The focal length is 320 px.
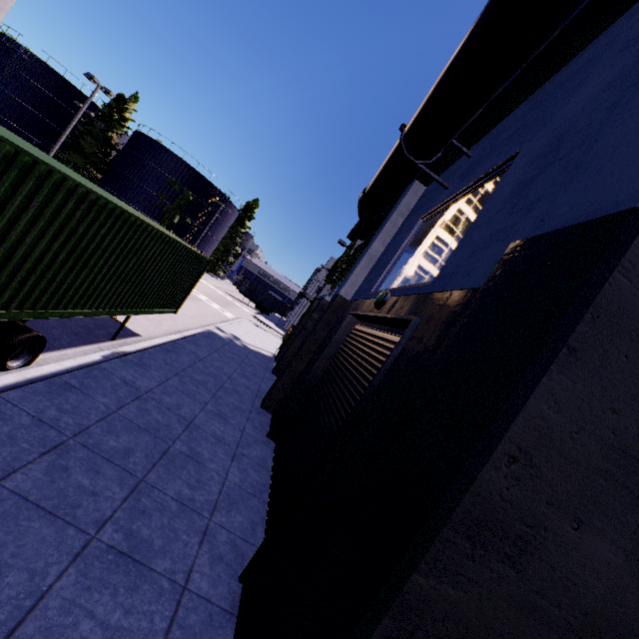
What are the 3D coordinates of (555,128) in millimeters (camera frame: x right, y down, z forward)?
(3262, -2642, 4414)

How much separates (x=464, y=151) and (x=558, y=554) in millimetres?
8855

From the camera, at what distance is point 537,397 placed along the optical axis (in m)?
1.52

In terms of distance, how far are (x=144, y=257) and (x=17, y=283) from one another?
2.96 metres

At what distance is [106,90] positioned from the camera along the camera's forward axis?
26109mm

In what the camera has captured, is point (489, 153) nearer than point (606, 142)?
No

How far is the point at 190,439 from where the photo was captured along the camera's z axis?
6.85m

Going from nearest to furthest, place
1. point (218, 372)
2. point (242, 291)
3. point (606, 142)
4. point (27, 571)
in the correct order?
point (606, 142), point (27, 571), point (218, 372), point (242, 291)

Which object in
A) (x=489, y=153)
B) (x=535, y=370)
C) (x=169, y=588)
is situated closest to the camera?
(x=535, y=370)

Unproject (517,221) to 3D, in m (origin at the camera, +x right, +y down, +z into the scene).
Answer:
(2.32, -1.15, 3.75)

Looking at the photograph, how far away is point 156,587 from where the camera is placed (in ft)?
12.2

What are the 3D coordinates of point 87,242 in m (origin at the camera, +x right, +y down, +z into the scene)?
(-3.98, -1.33, 5.48)

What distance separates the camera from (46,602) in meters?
2.98

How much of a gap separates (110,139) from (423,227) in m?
52.6

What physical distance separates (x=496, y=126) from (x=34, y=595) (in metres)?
11.0

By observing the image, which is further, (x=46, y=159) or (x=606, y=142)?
(x=46, y=159)

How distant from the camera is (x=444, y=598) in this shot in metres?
1.52

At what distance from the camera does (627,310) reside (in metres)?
1.54

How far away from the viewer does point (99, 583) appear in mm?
3389

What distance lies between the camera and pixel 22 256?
14.8 ft

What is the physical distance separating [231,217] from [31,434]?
175ft

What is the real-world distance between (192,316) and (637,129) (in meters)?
20.0

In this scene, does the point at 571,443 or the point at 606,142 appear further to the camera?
the point at 606,142
